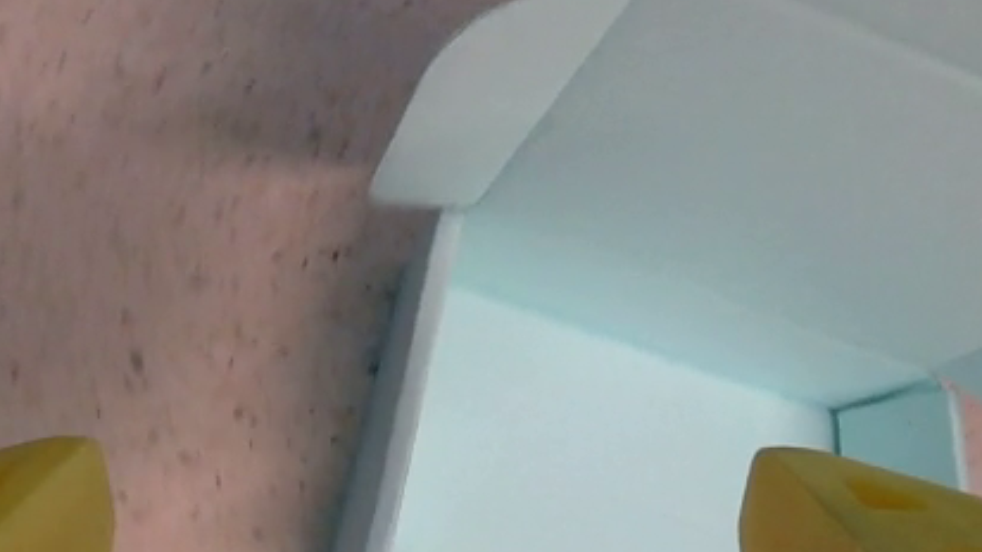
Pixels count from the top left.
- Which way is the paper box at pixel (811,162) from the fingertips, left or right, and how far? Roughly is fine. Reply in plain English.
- About 81 millimetres to the right.
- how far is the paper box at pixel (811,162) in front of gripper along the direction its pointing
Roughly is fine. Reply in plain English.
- About 108 millimetres along the axis.
